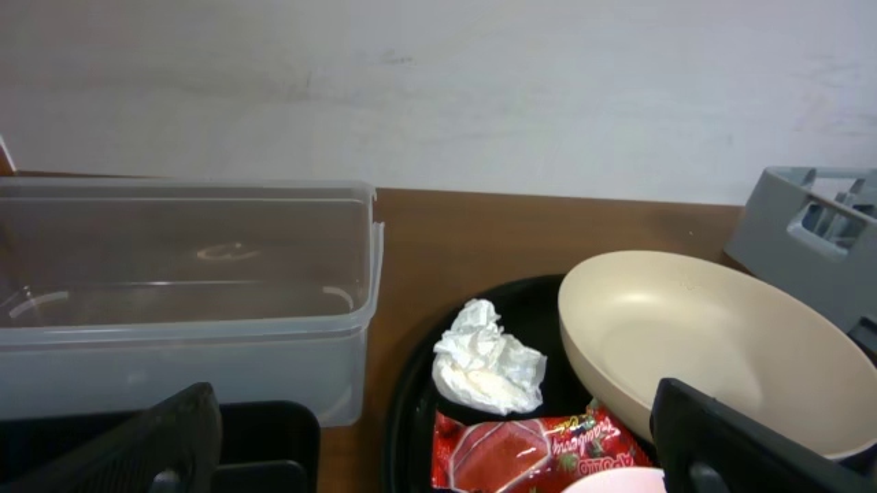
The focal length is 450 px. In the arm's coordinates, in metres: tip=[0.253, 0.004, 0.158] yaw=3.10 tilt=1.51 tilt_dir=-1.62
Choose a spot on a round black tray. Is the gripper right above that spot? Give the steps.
Round black tray: pixel (522, 299)
Where the gripper would land: below the image
Offset right in the image ≈ 0.083 m
Offset up in the image ≈ 0.266 m
Image right, in the arm's axes = (cos(yaw), sin(yaw)) = (cos(3.10), sin(3.10)) = (-0.999, 0.042)
Image up, in the arm's axes = (-sin(yaw), cos(yaw)) = (-0.042, -0.999)
Move = offset right · image right + offset up · image up = 0.083 · (-0.999, 0.042) + 0.266 · (-0.042, -0.999) = (-0.094, -0.262) m
Target = tip + move = (0.253, 0.004) + (-0.094, -0.262) = (0.159, -0.258) m
Length of the move = √((-0.094)² + (-0.262)²) = 0.278 m
Lined up (within 0.02 m)? 0.278 ≥ 0.02, so no
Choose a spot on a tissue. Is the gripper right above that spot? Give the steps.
Tissue: pixel (488, 370)
Where the gripper would land: below the image
Offset right in the image ≈ 0.039 m
Offset up in the image ≈ 0.151 m
Image right, in the arm's axes = (cos(yaw), sin(yaw)) = (cos(3.10), sin(3.10)) = (-0.999, 0.042)
Image up, in the arm's axes = (-sin(yaw), cos(yaw)) = (-0.042, -0.999)
Move = offset right · image right + offset up · image up = 0.039 · (-0.999, 0.042) + 0.151 · (-0.042, -0.999) = (-0.045, -0.149) m
Target = tip + move = (0.253, 0.004) + (-0.045, -0.149) = (0.208, -0.145) m
Length of the move = √((-0.045)² + (-0.149)²) = 0.156 m
Lined up (within 0.02 m)? 0.156 ≥ 0.02, so no
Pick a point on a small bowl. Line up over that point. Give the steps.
Small bowl: pixel (668, 315)
Where the gripper would land: below the image
Offset right in the image ≈ 0.210 m
Offset up in the image ≈ 0.247 m
Image right, in the arm's axes = (cos(yaw), sin(yaw)) = (cos(3.10), sin(3.10)) = (-0.999, 0.042)
Image up, in the arm's axes = (-sin(yaw), cos(yaw)) = (-0.042, -0.999)
Move = offset right · image right + offset up · image up = 0.210 · (-0.999, 0.042) + 0.247 · (-0.042, -0.999) = (-0.220, -0.238) m
Target = tip + move = (0.253, 0.004) + (-0.220, -0.238) = (0.033, -0.234) m
Length of the move = √((-0.220)² + (-0.238)²) = 0.324 m
Lined up before the move (within 0.02 m)? 0.324 ≥ 0.02, so no
